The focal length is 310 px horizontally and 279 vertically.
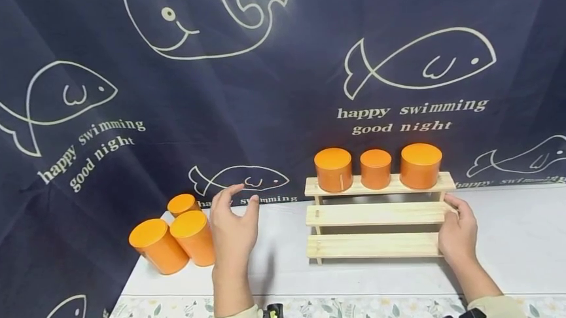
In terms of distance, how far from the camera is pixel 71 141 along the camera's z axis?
0.585m

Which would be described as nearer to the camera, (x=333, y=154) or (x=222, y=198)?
(x=222, y=198)

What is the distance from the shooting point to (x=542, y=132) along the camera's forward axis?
1.824 feet

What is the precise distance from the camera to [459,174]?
0.668 m

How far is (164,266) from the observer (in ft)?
2.184

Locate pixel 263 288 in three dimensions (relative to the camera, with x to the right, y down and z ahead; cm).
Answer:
(-3.6, 28.1, 61.0)

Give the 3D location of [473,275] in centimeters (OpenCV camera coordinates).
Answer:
(30.3, 20.6, 46.4)

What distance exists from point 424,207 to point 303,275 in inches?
11.23

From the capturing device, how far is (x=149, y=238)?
0.619 metres

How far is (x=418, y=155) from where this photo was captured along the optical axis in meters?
0.560

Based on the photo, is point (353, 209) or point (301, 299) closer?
point (301, 299)

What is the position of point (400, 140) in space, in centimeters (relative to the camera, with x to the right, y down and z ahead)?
(23.4, -4.1, 59.0)

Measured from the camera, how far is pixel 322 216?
62.9cm

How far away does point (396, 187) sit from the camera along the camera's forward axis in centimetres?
60.3

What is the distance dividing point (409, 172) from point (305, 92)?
26.6cm

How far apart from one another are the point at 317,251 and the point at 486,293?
291mm

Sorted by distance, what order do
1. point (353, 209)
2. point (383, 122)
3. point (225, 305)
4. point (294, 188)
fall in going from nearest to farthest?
point (225, 305), point (383, 122), point (353, 209), point (294, 188)

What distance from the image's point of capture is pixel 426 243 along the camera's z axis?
1.897 ft

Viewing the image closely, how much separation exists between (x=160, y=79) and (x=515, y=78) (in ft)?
1.910

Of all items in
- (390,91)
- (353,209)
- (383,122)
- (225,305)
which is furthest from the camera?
(353,209)

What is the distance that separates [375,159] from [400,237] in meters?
0.181

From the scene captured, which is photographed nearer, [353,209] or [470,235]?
[470,235]

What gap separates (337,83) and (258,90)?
0.131 m
